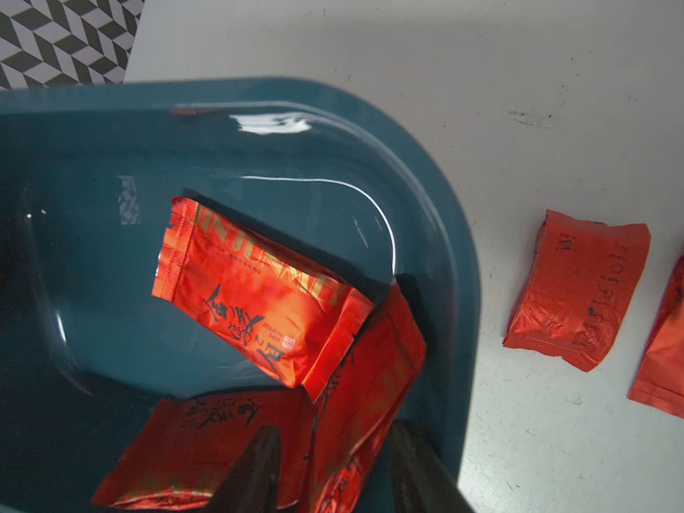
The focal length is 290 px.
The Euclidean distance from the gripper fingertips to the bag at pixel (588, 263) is 0.206 m.
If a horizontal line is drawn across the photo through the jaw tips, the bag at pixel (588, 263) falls above it.
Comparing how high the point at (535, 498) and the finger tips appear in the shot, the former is lower.
